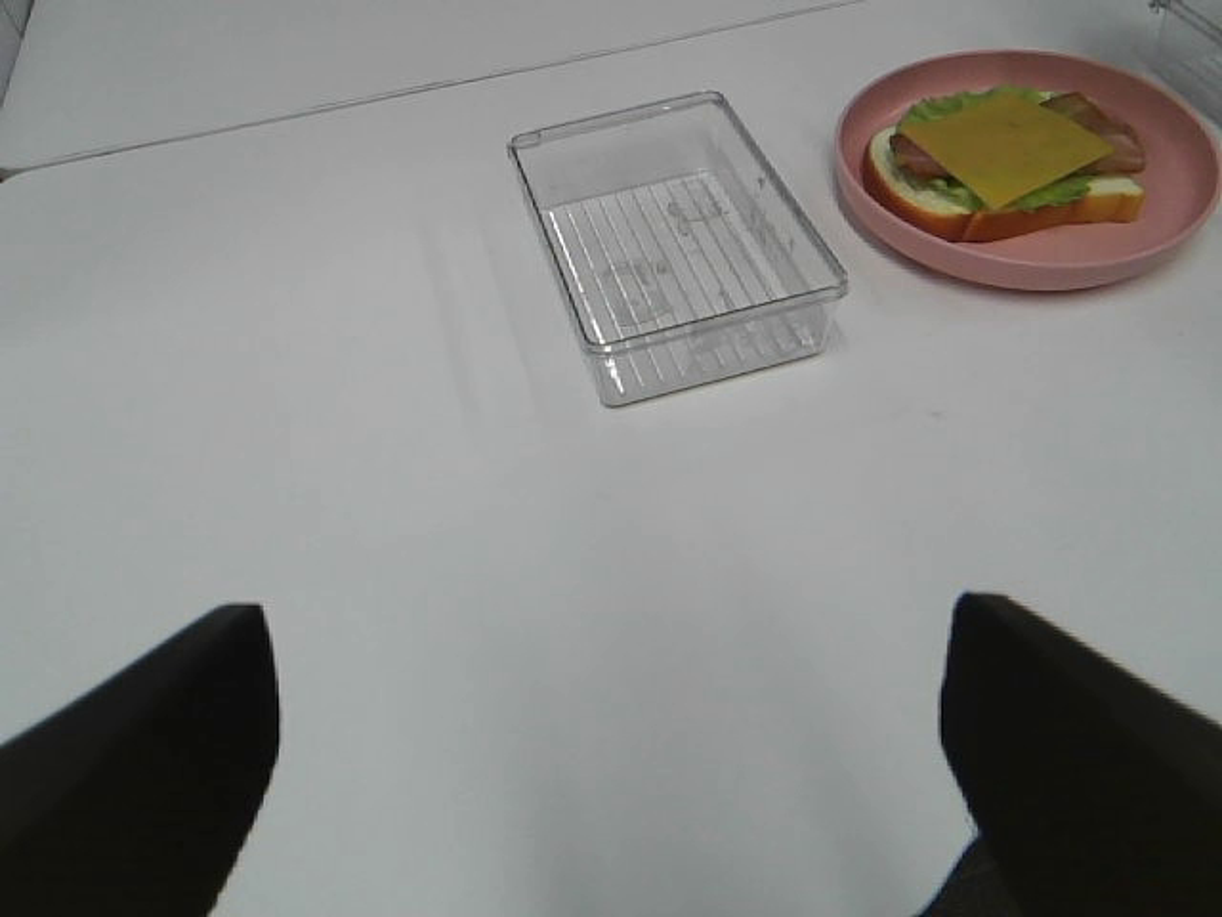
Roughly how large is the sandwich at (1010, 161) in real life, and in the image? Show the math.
Actual size ~ 15.4 cm
Endpoints: (863, 182), (1139, 143)
Apparent size = sqrt((1139 - 863)**2 + (182 - 143)**2) = 279 px
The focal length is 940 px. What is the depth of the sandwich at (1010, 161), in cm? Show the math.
Depth = focal length * actual size / apparent size = 940 * 15.4 / 279 = 51.9 cm
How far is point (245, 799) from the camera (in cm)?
11.1
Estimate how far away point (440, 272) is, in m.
0.553
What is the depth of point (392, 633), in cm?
40.0
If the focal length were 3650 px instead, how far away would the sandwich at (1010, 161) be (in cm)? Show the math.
Depth = focal length * actual size / apparent size = 3650 * 15.4 / 279 = 201.5 cm
